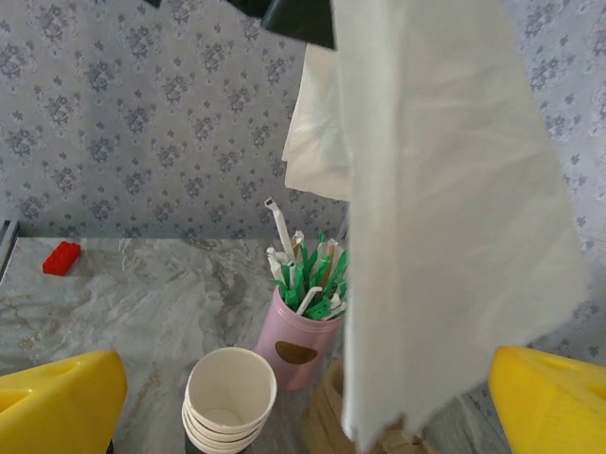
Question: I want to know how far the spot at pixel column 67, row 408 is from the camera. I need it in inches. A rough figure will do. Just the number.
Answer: 3

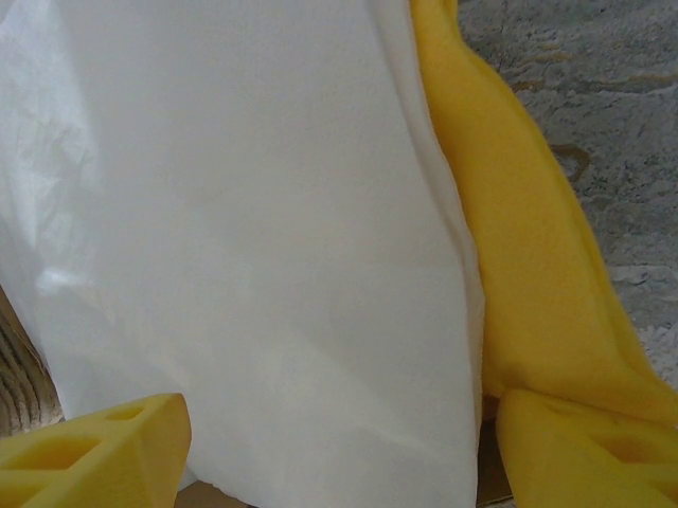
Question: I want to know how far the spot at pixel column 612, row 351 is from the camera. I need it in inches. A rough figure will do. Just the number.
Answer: 3

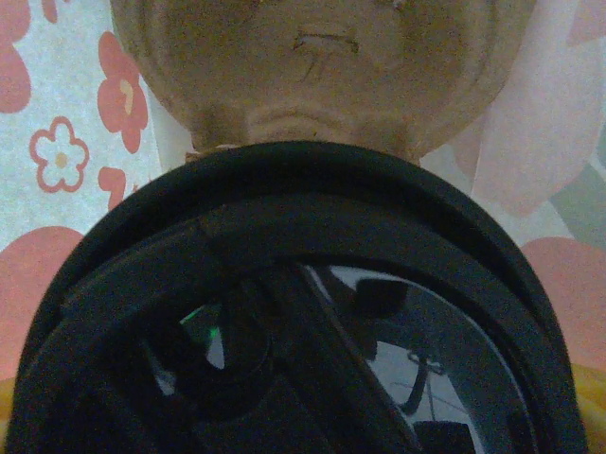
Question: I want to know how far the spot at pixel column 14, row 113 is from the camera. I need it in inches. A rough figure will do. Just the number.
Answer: 6

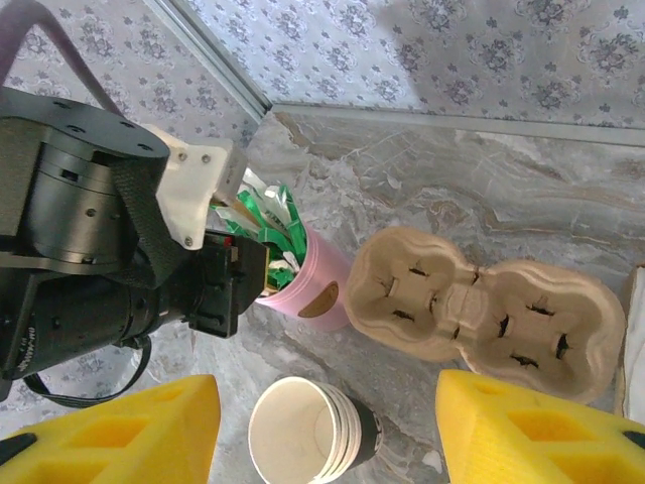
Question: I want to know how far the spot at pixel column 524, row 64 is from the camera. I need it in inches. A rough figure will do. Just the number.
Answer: 18

